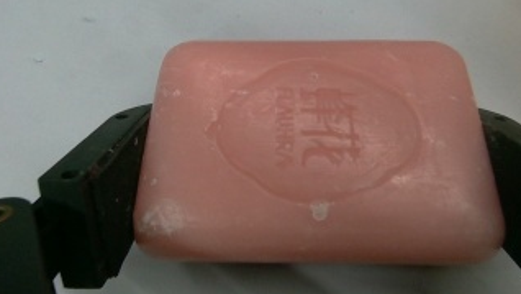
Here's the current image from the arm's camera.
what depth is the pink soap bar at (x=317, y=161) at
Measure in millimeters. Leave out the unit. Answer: 68
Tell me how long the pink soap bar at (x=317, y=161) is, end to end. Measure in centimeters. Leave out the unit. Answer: 6.9
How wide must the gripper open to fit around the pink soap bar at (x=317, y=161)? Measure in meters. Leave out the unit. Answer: 0.046
